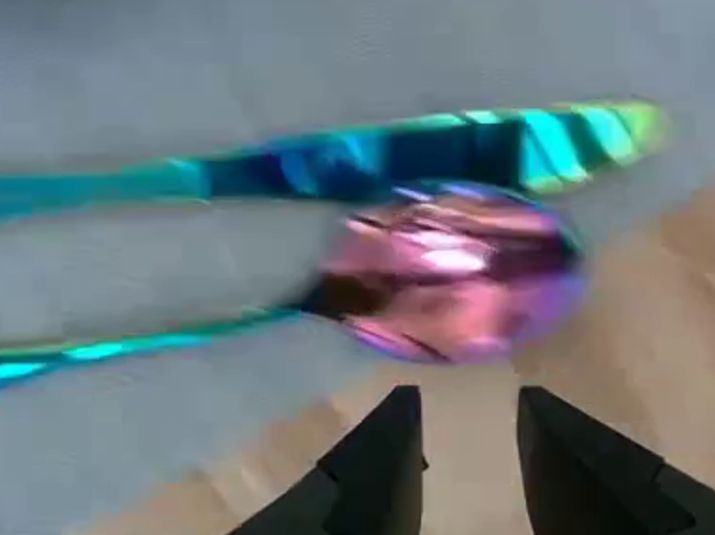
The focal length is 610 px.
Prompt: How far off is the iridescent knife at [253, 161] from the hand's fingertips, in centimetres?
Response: 8.9 cm

